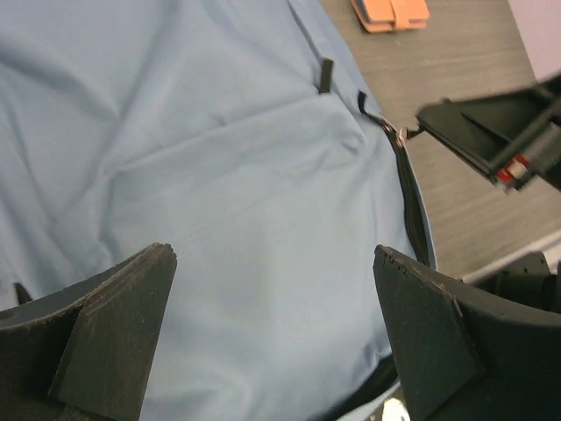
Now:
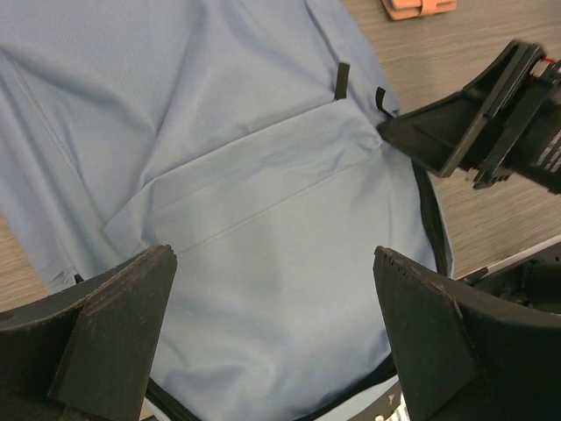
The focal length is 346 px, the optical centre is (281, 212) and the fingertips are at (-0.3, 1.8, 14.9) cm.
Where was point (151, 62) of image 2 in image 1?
[117, 43]
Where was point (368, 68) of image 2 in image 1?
[349, 71]
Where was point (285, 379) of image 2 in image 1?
[262, 403]
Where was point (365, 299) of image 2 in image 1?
[348, 311]
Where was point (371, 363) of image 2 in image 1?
[354, 382]
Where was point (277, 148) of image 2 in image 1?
[256, 143]
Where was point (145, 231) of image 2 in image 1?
[102, 231]
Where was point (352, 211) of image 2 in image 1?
[336, 216]
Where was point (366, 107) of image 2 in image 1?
[349, 107]
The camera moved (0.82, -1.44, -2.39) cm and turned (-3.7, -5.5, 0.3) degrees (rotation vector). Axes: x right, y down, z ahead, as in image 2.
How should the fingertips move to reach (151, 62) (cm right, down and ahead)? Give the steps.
Match in image 1: (117, 43)
Lens distortion: small
Corrected for the turn = (117, 43) rotated by (3.7, 5.5, -0.3) degrees = (150, 23)
Shift in y = 23 - 62 = -39 px
Pixels from centre = 23 - 212 = -189 px
Depth = (focal length * move down - pixels from centre * move ahead) / shift = (346 * (-1.44) - (-189) * (-2.39)) / (-39) = (-498.24 - 451.71) / (-39) = -949.95 / (-39) = 24.4 cm
Right of the camera: about -9.3 cm
Down from the camera: about -10.7 cm
From the fingertips = (right, down, depth) - fingertips = (-9.3, -10.7, 24.4) - (-0.3, 1.8, 14.9) = (-9.0, -12.5, 9.5) cm
Between the fingers? no
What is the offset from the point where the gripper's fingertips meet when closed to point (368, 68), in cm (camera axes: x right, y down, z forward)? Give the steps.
Match in image 1: (349, 71)
Lens distortion: small
Corrected for the turn = (349, 71) rotated by (3.7, 5.5, -0.3) degrees = (386, 40)
Shift in y = 40 - 68 = -28 px
Pixels from centre = 40 - 212 = -172 px
Depth = (focal length * move down - pixels from centre * move ahead) / shift = (346 * (-1.44) - (-172) * (-2.39)) / (-28) = (-498.24 - 411.08) / (-28) = -909.32 / (-28) = 32.5 cm
Right of the camera = (x - centre x) * depth / focal length = (368 - 281) * 32.5 / 346 = 8.2 cm
Down from the camera = (y - centre y) * depth / focal length = (68 - 212) * 32.5 / 346 = -13.5 cm
From the fingertips = (right, down, depth) - fingertips = (8.2, -13.5, 32.5) - (-0.3, 1.8, 14.9) = (8.5, -15.3, 17.6) cm
Between the fingers? no
